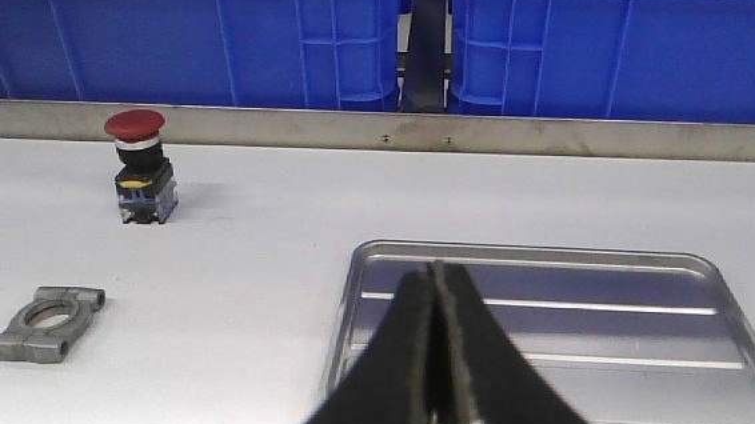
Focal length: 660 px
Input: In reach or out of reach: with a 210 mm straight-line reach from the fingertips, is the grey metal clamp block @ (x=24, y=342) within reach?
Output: Nope.
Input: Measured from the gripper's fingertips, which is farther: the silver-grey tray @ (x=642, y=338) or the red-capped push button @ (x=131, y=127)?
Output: red-capped push button
